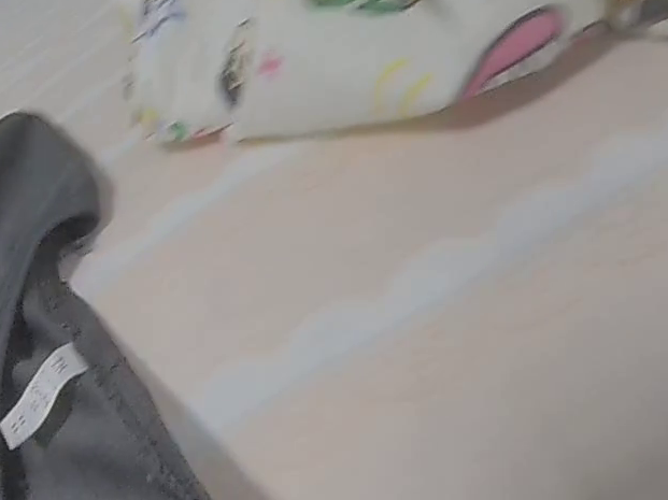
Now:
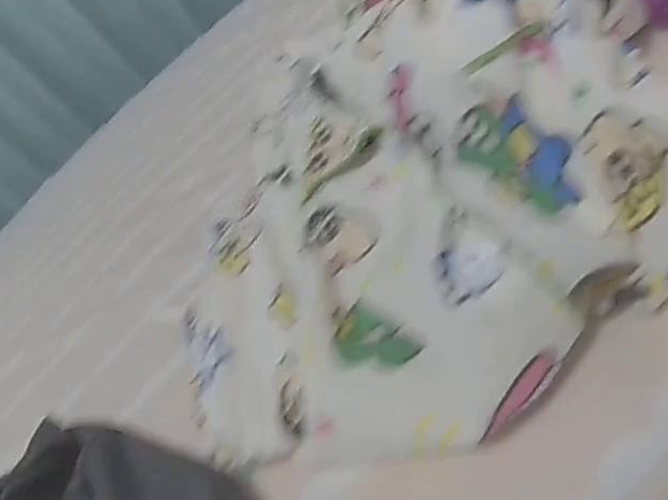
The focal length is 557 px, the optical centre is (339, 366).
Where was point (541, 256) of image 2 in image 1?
out of view
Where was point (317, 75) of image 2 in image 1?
out of view
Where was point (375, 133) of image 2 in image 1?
out of view
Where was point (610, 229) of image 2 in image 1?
out of view
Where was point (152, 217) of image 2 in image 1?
out of view
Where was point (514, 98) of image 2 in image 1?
out of view
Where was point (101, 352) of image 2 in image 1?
[48, 74]
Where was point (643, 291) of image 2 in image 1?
out of view
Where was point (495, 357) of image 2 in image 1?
out of view
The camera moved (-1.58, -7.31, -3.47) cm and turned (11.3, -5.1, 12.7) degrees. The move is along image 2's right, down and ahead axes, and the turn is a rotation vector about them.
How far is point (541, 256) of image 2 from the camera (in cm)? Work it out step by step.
Match in image 1: out of view, so can't triangulate
Depth ≈ 15.9 cm
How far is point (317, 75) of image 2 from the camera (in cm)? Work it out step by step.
Match in image 1: out of view, so can't triangulate
Depth ≈ 26.7 cm
